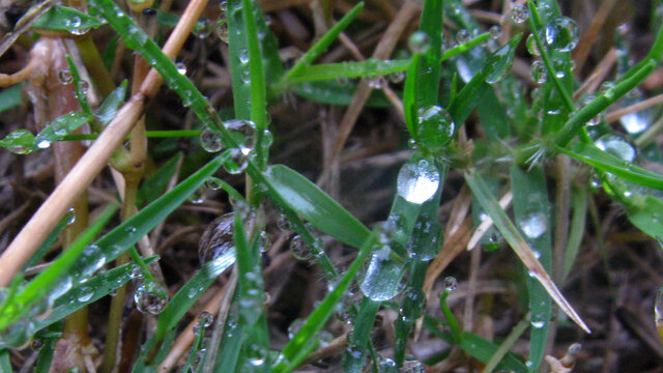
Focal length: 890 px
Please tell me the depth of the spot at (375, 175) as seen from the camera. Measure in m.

Depth: 0.091 meters.

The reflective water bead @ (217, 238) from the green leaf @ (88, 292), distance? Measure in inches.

About 0.4 inches apart.

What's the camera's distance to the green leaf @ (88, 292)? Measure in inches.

2.7 inches from the camera.

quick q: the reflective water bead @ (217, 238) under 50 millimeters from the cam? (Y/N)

N

